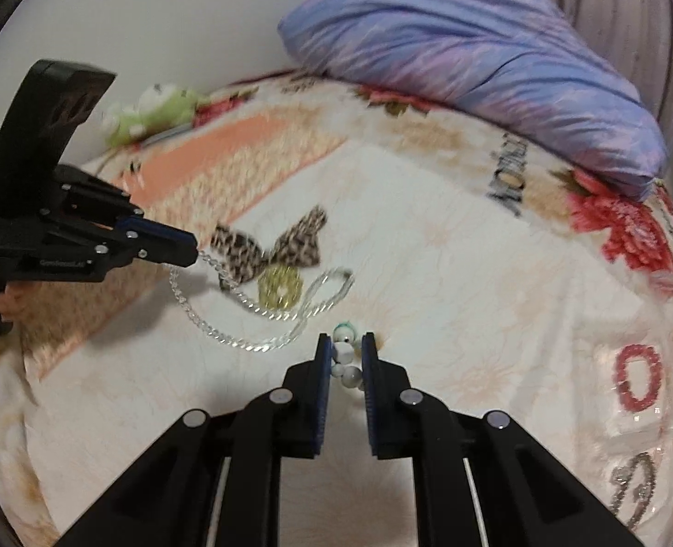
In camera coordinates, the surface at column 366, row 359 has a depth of 103 mm.
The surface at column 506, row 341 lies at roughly 167 mm from the camera.
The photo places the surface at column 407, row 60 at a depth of 405 mm.
